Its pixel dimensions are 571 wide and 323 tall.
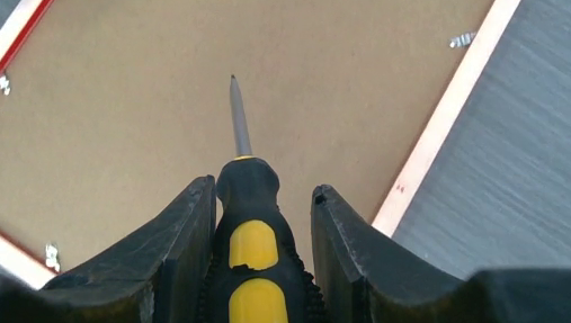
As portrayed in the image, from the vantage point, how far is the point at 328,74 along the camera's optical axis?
359mm

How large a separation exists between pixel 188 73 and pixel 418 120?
0.569 feet

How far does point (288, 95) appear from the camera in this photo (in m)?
0.358

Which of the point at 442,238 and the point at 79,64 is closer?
the point at 442,238

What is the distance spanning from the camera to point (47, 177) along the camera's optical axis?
1.182 feet

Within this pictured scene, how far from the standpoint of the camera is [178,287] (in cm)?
9.1

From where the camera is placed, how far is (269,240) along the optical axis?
120 mm

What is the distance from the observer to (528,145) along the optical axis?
1.156 ft

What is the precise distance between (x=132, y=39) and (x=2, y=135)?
124 millimetres

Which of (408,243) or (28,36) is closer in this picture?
(408,243)

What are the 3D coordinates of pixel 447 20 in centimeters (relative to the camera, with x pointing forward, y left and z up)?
(36.0, -12.1, 10.5)

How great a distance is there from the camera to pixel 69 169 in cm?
36.0

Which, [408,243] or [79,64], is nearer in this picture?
[408,243]

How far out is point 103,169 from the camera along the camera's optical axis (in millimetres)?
359

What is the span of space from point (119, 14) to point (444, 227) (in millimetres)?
293

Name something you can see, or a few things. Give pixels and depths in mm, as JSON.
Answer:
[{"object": "board", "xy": [275, 6], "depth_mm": 369}, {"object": "black-and-yellow screwdriver", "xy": [258, 299], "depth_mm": 104}]

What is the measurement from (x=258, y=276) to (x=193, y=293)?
0.048ft

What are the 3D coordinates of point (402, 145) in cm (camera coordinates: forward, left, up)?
(34.9, -8.3, 1.1)
